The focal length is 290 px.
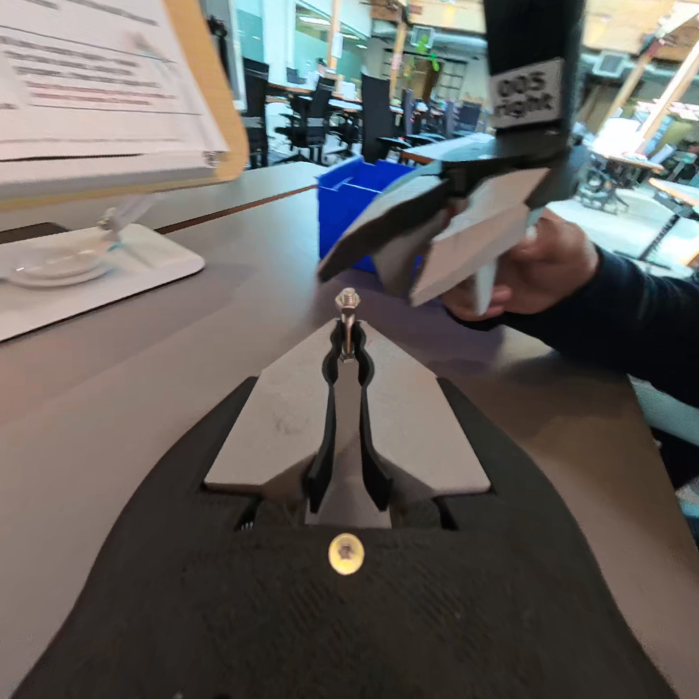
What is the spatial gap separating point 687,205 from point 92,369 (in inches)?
148.65

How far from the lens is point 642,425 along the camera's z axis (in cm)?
26.1

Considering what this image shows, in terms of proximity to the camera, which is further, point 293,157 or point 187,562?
point 293,157

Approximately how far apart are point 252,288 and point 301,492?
29.6cm

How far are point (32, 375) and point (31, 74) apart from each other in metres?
0.19

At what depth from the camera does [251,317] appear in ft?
0.96

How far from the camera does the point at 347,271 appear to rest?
1.303 feet

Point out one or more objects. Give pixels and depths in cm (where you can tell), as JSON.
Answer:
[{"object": "nut", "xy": [347, 299], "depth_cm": 12.4}, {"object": "blue bin", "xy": [355, 212]}, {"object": "bolt", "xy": [347, 332], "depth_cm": 13.4}]

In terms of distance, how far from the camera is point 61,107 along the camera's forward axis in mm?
191

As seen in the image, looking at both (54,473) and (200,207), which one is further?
(200,207)

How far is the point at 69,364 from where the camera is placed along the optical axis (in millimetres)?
219

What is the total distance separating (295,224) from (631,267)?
438mm

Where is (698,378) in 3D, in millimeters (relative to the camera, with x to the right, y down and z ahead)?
(330, 27, 277)

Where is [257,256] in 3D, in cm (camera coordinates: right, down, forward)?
(-12.3, -12.3, 39.0)

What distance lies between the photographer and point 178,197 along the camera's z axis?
1.669 feet

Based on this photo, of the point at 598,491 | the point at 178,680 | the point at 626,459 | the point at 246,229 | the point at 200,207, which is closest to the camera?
the point at 178,680

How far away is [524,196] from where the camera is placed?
0.409ft

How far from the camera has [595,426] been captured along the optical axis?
0.25 m
